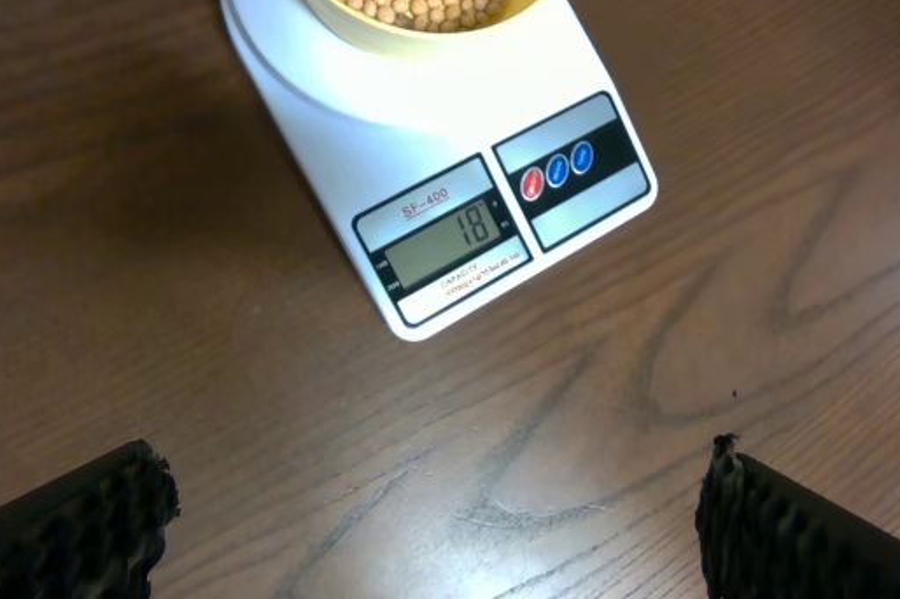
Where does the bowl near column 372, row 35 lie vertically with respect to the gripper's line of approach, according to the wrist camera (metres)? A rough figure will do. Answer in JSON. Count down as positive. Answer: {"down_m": -0.06}
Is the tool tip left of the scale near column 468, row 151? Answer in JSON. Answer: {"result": true}
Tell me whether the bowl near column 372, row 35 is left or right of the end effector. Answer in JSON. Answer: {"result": "left"}
